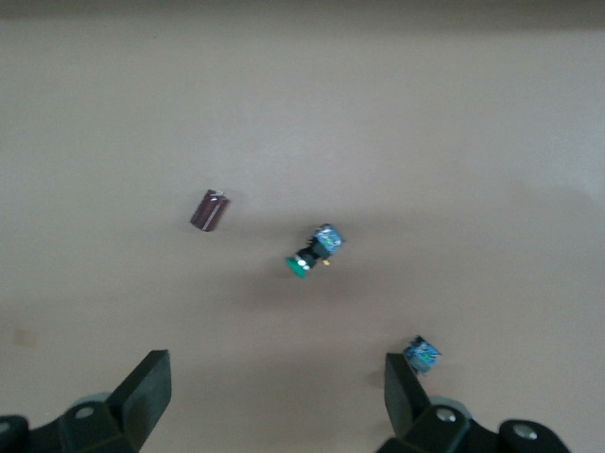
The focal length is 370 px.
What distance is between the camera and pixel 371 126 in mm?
505

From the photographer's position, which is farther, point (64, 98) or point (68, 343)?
point (68, 343)

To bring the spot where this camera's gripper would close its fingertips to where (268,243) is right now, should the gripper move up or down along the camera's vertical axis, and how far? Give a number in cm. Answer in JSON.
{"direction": "up", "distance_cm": 3.9}

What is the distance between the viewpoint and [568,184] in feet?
1.744

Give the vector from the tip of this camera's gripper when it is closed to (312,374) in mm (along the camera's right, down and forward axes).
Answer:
(22, 157, 376)

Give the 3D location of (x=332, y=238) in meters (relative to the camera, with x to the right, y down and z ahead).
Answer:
(0.037, 0.014, 0.493)

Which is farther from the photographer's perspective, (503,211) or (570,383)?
(570,383)

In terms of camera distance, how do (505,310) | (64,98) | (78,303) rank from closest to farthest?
1. (64,98)
2. (78,303)
3. (505,310)

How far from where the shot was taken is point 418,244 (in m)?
0.528

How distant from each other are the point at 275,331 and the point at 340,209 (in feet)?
0.654

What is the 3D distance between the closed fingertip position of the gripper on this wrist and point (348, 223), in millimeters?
367

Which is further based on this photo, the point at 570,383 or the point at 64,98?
the point at 570,383

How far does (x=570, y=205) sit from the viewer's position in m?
0.535

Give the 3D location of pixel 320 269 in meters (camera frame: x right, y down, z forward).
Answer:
(0.023, 0.059, 0.523)

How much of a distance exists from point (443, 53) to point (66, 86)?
0.507 metres

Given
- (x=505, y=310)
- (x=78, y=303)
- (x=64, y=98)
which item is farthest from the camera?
(x=505, y=310)

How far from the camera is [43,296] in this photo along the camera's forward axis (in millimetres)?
503

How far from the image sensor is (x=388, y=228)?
523mm

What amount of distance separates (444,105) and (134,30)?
1.401ft

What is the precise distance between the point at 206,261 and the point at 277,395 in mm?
226

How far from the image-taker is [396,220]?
522 millimetres

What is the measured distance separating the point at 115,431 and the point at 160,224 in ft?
1.407

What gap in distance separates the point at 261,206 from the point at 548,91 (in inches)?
17.27

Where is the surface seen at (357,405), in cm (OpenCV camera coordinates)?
(8.0, 26.9, 55.0)

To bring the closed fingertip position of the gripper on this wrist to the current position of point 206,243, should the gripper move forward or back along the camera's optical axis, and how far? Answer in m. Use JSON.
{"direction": "forward", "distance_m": 0.345}

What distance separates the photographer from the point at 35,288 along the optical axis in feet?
1.645

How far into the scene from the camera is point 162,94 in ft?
1.585
